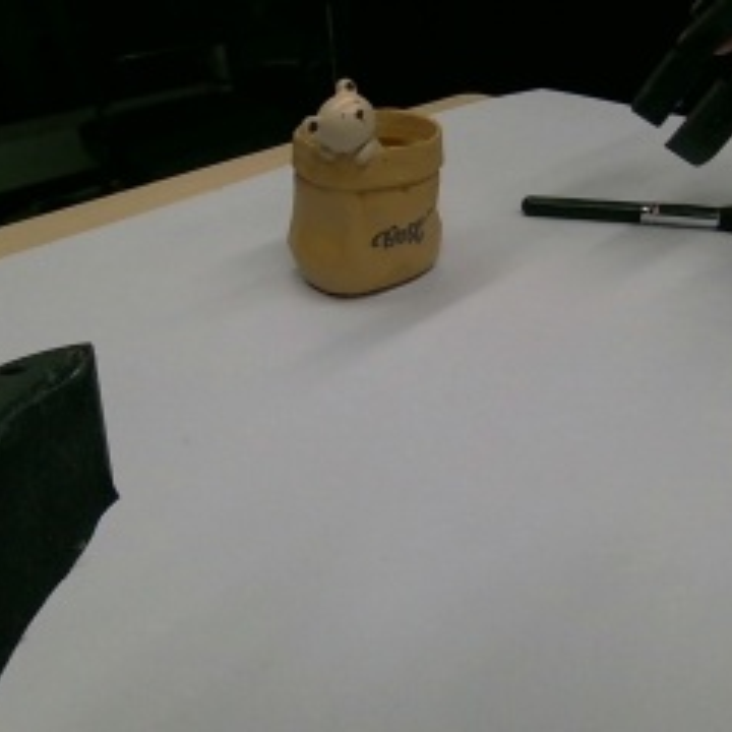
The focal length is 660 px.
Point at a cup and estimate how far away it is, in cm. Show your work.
Position in the image: (367, 208)
Edge pixels: (361, 295), (372, 109)
Size in the image = √((372 − 361)² + (295 − 109)²) = 186 px
Real size ≈ 9.3 cm
Depth = focal length × real size / size in the image = 660 × 9.3 / 186 = 33.0 cm
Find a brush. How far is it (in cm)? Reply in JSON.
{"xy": [648, 215], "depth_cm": 41.8}
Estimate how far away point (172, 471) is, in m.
0.255
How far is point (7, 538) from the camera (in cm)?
7.0
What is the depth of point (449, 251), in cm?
39.9
